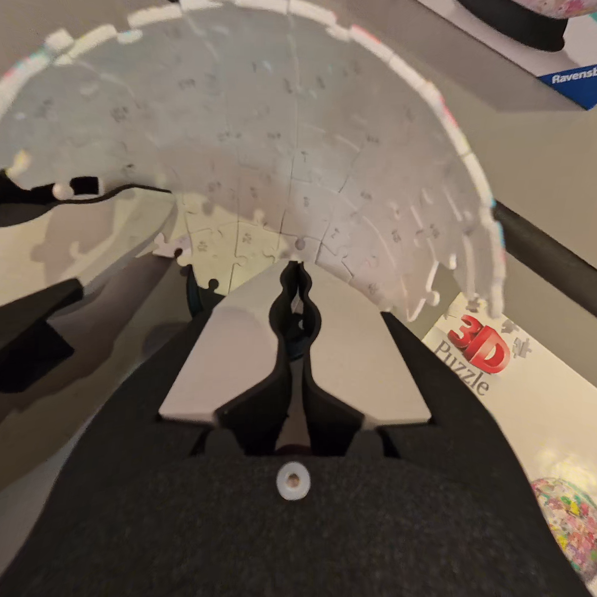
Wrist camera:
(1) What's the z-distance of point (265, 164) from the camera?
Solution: 11.2 centimeters
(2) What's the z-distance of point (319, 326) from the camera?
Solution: 9.0 centimeters
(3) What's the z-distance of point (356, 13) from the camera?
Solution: 18.5 centimeters
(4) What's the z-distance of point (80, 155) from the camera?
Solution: 8.3 centimeters
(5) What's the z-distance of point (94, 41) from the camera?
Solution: 5.8 centimeters
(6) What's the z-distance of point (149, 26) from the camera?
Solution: 5.9 centimeters
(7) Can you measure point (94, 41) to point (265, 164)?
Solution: 6.2 centimeters
